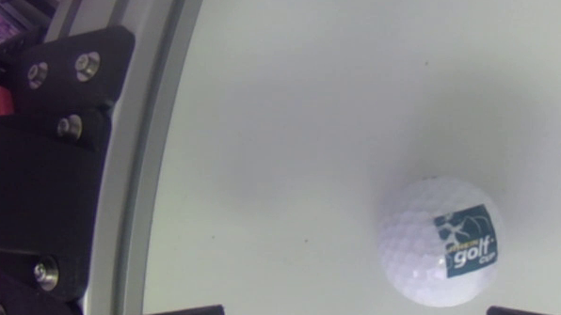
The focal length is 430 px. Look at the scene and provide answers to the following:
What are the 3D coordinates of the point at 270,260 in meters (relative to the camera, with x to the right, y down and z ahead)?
(-0.005, 0.042, 0.175)

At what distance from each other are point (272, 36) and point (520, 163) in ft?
0.416

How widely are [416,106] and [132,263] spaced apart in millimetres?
142

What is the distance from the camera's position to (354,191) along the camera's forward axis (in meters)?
0.170

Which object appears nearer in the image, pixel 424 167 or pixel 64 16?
pixel 424 167

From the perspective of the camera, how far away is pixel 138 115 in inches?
7.29

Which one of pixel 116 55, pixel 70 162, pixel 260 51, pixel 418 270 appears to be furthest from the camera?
pixel 260 51

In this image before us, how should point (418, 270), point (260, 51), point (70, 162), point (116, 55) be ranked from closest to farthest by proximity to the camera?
point (418, 270)
point (70, 162)
point (116, 55)
point (260, 51)

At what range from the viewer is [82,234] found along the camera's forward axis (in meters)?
0.159

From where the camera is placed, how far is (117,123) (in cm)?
17.4

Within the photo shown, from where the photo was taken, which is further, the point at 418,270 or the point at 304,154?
the point at 304,154

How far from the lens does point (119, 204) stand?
0.174 meters

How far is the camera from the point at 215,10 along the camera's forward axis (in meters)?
0.221

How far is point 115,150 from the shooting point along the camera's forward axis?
6.77 inches

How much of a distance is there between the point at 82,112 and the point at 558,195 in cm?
19.8

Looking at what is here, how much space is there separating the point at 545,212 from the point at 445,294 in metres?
0.062

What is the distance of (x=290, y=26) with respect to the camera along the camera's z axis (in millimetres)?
202

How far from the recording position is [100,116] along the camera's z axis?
16.8 centimetres

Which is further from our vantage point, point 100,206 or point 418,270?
point 100,206

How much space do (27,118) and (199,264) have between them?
0.326 ft

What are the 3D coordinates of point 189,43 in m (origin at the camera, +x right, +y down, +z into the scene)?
(-0.049, -0.060, 0.220)

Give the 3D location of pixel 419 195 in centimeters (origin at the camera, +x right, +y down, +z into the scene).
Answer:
(4.2, 1.1, 12.6)

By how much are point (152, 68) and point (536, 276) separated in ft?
0.610
